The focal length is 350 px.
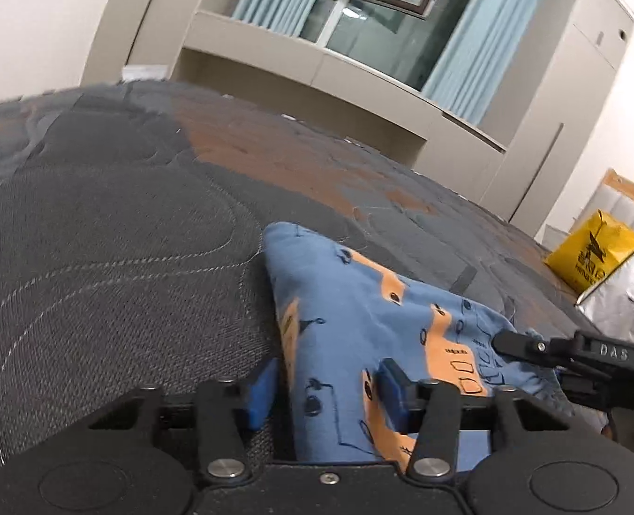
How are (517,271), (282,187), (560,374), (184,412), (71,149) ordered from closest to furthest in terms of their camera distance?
1. (184,412)
2. (560,374)
3. (71,149)
4. (282,187)
5. (517,271)

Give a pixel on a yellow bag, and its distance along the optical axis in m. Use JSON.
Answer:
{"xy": [595, 254], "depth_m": 0.728}

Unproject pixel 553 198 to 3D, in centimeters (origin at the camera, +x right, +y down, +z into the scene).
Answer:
(150.9, -40.8, 186.5)

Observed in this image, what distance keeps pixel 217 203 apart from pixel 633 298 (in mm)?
825

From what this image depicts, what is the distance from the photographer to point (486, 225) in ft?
3.268

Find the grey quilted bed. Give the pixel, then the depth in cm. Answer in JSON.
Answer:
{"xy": [105, 259], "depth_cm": 18.3}

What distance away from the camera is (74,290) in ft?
0.495

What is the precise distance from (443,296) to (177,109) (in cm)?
64.7

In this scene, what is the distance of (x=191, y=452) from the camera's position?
100mm

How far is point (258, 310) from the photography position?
0.676 feet

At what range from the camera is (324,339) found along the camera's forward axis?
14.3cm

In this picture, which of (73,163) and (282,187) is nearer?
(73,163)

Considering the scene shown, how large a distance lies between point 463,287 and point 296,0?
6.677ft

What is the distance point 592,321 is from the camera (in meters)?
0.614

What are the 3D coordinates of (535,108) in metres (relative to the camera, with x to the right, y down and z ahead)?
(1.235, -0.886, 1.597)

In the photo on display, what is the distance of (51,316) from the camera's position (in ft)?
0.427

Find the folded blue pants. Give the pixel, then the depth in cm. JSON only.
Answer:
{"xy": [363, 315], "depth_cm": 16.7}

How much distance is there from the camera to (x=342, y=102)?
6.310 feet

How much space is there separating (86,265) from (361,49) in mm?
2476

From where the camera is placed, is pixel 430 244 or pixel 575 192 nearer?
pixel 430 244
